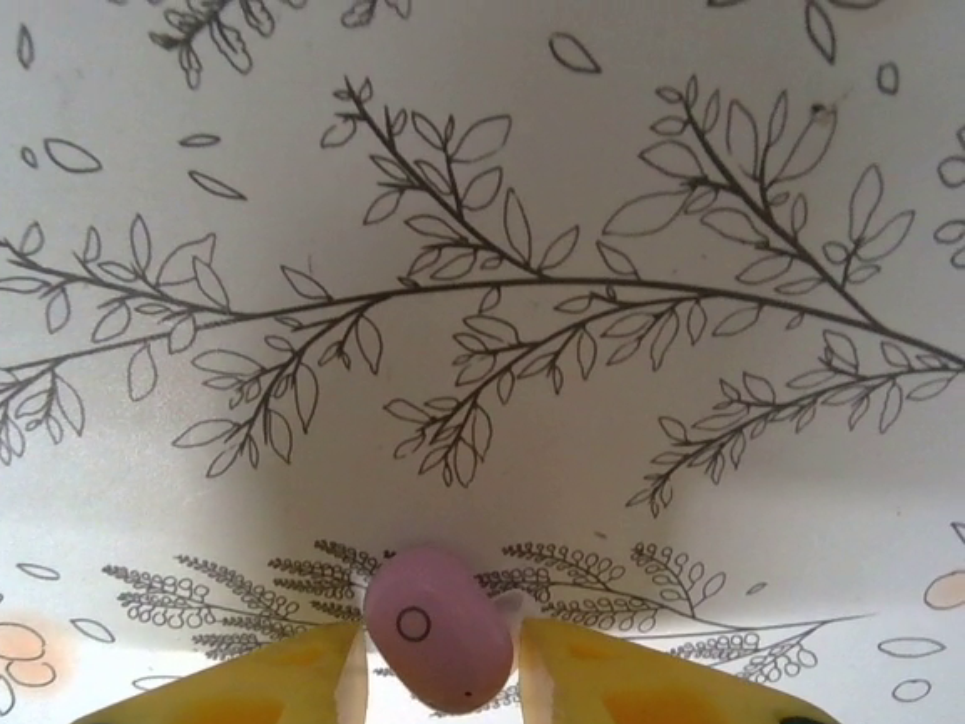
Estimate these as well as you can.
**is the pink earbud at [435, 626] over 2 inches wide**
no

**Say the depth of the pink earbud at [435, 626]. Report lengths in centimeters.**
Approximately 8.6 centimeters.

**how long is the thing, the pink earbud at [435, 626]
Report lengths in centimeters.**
Probably 2.4 centimeters.

